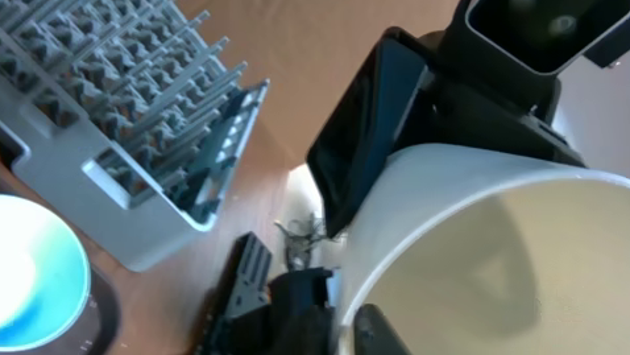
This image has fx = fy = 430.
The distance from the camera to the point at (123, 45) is 63.6 cm.
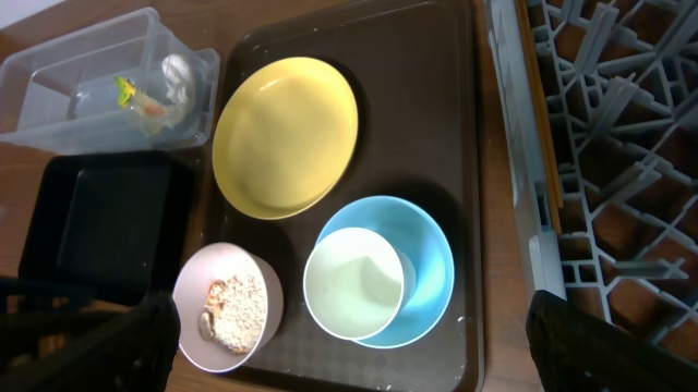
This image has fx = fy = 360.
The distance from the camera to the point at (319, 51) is 41.1 cm.
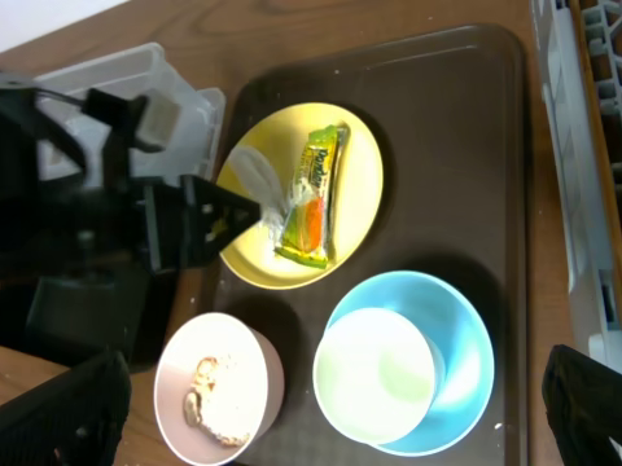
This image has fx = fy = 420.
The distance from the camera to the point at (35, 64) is 77.2 cm.
